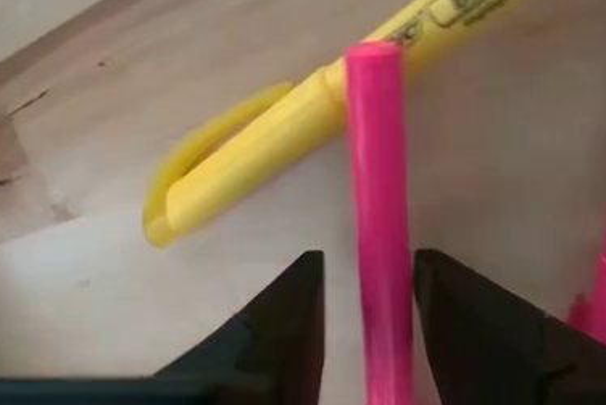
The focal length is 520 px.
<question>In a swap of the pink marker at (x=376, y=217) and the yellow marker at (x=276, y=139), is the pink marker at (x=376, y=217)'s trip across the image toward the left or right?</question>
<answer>left</answer>
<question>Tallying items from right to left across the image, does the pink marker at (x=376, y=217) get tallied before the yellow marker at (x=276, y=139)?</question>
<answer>yes</answer>
